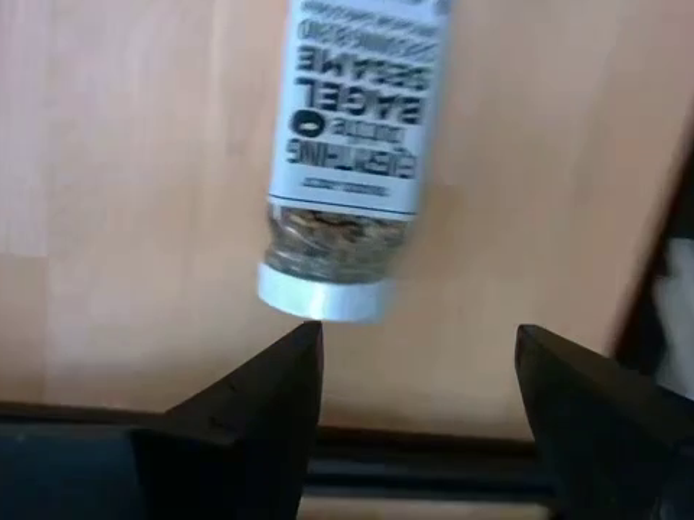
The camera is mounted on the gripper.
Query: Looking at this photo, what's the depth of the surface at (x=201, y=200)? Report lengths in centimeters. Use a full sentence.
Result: The camera sees the surface at (x=201, y=200) at a depth of 16.8 cm.
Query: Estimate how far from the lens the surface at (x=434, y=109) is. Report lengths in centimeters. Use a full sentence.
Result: The surface at (x=434, y=109) is at a depth of 16.9 cm.
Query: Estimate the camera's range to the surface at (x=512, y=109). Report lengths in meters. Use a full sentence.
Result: The surface at (x=512, y=109) lies at roughly 0.173 m from the camera.
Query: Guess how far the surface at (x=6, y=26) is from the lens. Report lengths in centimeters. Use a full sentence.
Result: Seen from the camera, the surface at (x=6, y=26) lies at a depth of 14.6 cm.
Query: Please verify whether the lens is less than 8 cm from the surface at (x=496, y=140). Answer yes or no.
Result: No.
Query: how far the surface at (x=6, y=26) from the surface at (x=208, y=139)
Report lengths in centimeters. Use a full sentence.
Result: The surface at (x=208, y=139) lies at a distance from the surface at (x=6, y=26) of about 6.6 cm.
